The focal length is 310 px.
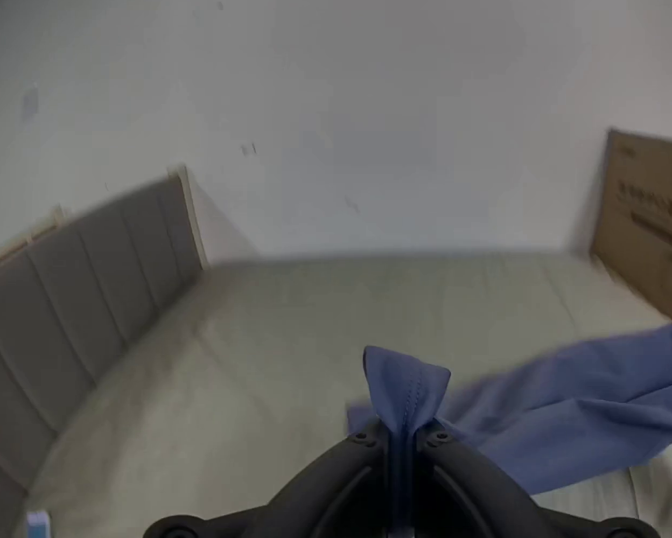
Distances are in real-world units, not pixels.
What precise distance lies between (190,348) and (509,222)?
1034mm

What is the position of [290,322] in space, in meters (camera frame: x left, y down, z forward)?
(0.107, 0.121, 0.701)

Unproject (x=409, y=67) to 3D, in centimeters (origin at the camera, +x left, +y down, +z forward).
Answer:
(-18.8, -61.0, 77.7)

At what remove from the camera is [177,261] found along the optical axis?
0.95 meters

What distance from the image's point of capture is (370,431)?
0.09m

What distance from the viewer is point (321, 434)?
16.38 inches

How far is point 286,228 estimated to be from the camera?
1062 millimetres

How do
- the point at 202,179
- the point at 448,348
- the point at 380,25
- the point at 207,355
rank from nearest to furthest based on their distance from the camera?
the point at 448,348 → the point at 207,355 → the point at 380,25 → the point at 202,179

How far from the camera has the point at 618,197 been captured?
2.311 ft

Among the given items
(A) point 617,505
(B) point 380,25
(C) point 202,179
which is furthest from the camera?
(C) point 202,179

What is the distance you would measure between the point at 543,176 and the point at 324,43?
0.83 meters

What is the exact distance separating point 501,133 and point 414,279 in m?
0.55

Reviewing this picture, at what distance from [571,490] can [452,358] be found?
0.32m

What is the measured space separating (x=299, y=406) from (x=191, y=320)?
44.0 cm

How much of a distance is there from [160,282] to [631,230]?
149.0cm

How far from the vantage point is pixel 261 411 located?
469mm

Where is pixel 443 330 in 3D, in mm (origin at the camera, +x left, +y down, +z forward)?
(-223, 129, 604)

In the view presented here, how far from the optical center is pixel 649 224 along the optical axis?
563 millimetres

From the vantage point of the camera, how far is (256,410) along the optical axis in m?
0.47

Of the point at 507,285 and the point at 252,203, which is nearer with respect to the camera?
the point at 507,285

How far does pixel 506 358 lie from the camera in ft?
1.62

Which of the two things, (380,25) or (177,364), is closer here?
(177,364)

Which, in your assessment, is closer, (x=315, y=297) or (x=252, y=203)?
(x=315, y=297)
